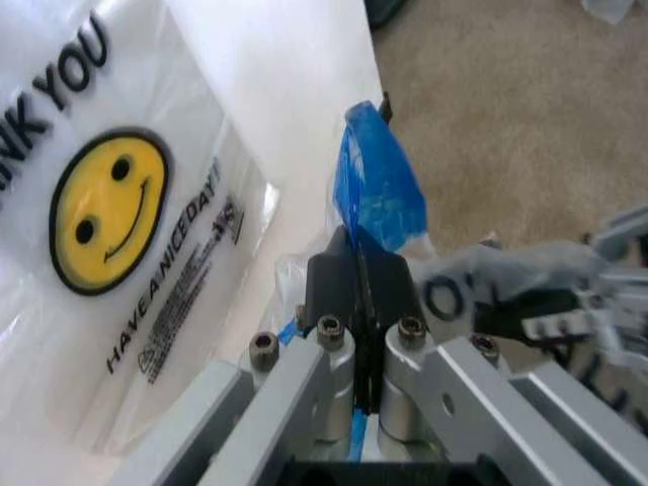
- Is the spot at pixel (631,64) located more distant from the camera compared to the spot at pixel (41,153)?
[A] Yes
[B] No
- A
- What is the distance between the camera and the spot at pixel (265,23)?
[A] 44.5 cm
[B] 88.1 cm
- A
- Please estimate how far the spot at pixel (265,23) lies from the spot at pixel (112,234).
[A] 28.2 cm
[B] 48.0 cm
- A
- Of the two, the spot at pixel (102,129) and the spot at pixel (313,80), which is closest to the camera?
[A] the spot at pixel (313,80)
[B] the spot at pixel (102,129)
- B
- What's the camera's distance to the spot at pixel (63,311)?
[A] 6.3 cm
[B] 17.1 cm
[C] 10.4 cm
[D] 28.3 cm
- D
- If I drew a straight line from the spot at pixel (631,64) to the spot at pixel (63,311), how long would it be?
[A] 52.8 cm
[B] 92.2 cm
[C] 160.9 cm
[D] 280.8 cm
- B
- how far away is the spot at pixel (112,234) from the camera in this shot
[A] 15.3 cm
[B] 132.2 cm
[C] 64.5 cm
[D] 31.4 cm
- D
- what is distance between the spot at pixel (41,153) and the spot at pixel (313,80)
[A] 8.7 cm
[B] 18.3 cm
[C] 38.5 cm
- C
